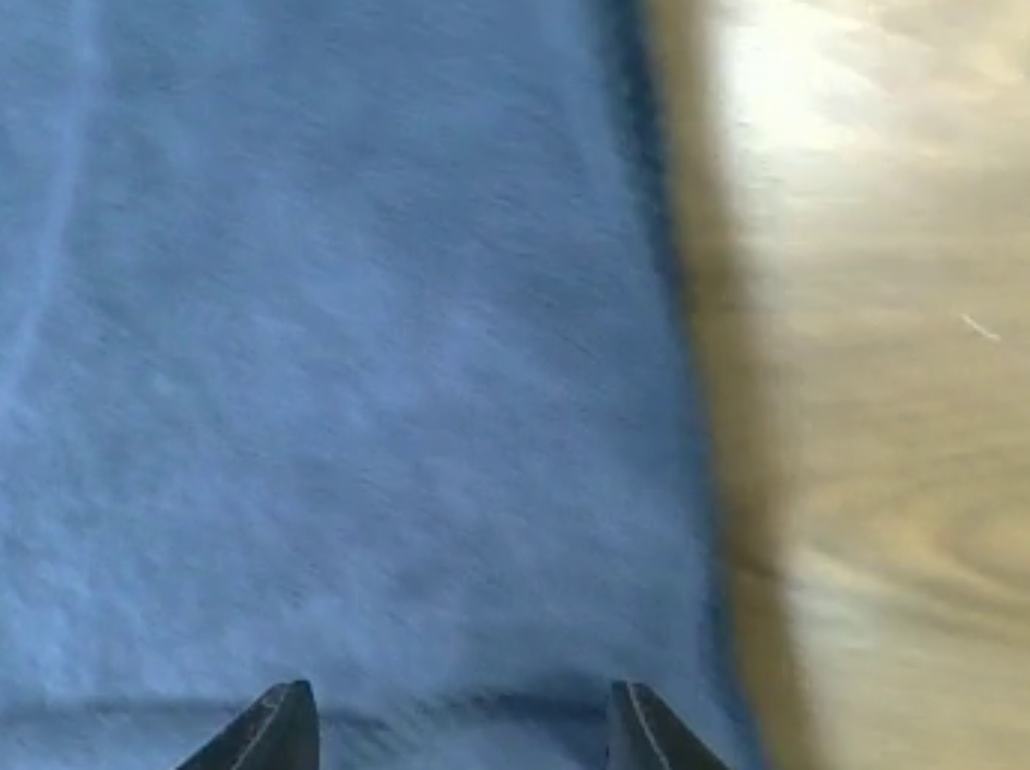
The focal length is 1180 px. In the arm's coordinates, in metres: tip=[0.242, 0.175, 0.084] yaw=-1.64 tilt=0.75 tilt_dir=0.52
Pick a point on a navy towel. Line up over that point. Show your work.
Navy towel: at (141, 285)
Where the gripper would land: (650, 577)
Offset right in the picture: about -0.113 m
Offset up in the picture: about 0.049 m
Picture right, in the arm's axes = (cos(yaw), sin(yaw)) = (cos(-1.64), sin(-1.64)) = (-0.069, -0.998)
Picture up, in the arm's axes = (-sin(yaw), cos(yaw)) = (0.998, -0.069)
Move = offset right * picture right + offset up * picture up = -0.113 * (-0.069, -0.998) + 0.049 * (0.998, -0.069) = (0.057, 0.109) m
Target = tip + move = (0.242, 0.175) + (0.057, 0.109) = (0.299, 0.284) m
Distance to move = sqrt(0.057^2 + 0.109^2) = 0.123 m
Lined up before moving (within 0.02 m)? 0.123 >= 0.02, so no
